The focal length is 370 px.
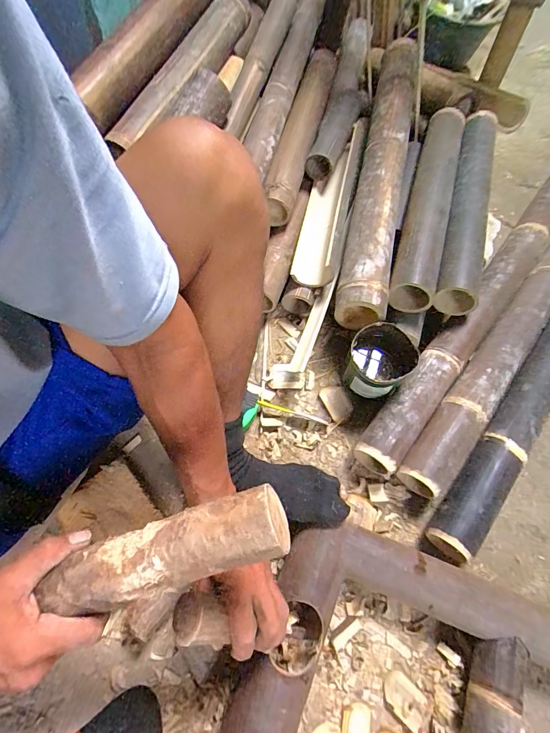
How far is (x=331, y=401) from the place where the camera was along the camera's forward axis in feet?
2.088

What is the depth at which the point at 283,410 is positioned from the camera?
0.623m

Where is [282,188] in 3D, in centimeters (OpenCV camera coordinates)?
(1.4, -33.0, 67.7)

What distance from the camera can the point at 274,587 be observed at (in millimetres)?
395

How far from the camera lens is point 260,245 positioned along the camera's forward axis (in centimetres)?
35.8

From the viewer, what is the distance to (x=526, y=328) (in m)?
0.613

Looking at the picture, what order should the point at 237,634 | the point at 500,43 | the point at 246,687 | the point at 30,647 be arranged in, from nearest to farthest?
the point at 30,647, the point at 237,634, the point at 246,687, the point at 500,43

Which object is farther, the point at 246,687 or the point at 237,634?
the point at 246,687

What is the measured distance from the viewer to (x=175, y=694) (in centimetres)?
47.5

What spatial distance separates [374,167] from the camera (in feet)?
2.283

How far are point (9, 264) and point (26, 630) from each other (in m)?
0.262

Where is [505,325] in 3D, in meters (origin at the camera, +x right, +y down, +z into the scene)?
(0.398, -0.070, 0.631)

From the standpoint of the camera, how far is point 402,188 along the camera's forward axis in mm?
660

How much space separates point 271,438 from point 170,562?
353 mm

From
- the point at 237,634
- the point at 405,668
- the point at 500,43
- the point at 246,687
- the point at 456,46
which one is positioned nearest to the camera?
the point at 237,634

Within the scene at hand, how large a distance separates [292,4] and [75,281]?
2.917 feet

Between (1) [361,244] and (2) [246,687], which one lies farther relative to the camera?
(1) [361,244]

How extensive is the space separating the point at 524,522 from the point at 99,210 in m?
0.695

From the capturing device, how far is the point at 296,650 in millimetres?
484

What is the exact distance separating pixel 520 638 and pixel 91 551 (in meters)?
0.509

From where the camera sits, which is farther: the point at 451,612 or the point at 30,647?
the point at 451,612

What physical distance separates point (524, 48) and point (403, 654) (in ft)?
4.469

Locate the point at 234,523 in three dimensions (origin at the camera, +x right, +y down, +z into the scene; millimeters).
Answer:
(-30, 117, 273)
